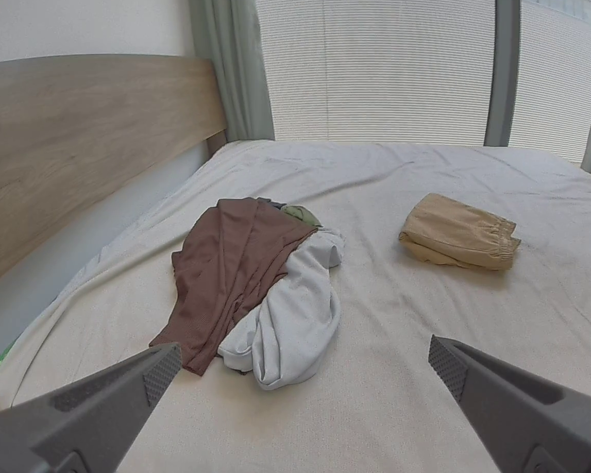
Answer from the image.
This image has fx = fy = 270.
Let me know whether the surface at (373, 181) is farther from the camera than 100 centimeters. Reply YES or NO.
NO
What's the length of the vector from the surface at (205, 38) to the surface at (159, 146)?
75.1 centimeters
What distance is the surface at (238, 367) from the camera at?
32.5 centimeters
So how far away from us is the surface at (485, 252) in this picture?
44.4 centimeters
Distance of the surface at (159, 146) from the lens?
85.0 centimeters
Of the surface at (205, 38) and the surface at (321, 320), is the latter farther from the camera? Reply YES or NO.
NO
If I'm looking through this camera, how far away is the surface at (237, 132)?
141.4 centimeters
